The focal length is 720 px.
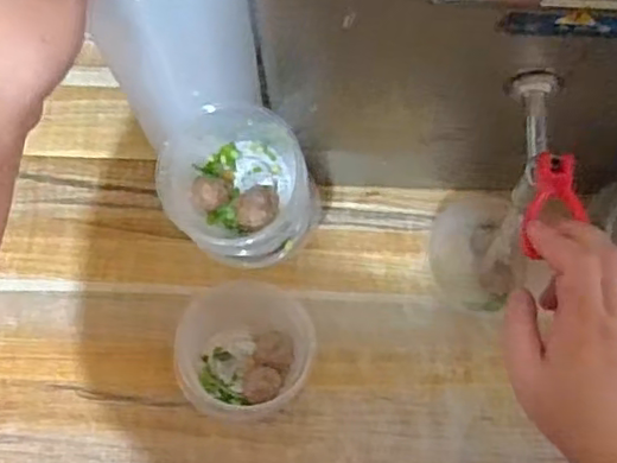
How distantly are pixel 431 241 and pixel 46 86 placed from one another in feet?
1.297

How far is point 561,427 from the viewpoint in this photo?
0.399 m

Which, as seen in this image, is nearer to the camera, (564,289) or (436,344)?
(564,289)

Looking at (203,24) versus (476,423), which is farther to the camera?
(476,423)

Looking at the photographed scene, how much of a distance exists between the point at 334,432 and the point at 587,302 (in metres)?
0.308

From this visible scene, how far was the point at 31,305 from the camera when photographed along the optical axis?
2.199 feet

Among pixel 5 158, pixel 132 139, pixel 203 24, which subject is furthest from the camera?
pixel 132 139

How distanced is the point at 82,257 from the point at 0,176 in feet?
1.069

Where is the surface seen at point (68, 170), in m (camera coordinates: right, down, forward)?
(-0.236, -0.060, 0.721)

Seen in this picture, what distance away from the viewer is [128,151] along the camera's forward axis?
2.394ft

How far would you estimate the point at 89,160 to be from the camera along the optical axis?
72.5 centimetres

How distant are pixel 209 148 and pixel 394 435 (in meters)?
0.293

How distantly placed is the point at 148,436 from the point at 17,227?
0.236 m

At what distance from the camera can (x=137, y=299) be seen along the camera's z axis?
66.8 cm

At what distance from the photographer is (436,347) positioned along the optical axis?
649 mm

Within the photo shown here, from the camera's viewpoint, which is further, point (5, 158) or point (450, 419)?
point (450, 419)

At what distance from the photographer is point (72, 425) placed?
0.642 m

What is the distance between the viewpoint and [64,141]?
0.735 meters

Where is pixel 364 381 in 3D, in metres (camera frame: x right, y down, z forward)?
(0.050, 0.134, 0.640)

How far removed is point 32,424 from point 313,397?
0.247 m

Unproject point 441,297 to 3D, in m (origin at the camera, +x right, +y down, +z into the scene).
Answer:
(0.124, 0.061, 0.664)

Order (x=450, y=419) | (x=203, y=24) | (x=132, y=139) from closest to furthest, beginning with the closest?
1. (x=203, y=24)
2. (x=450, y=419)
3. (x=132, y=139)

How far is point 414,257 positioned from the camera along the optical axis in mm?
680
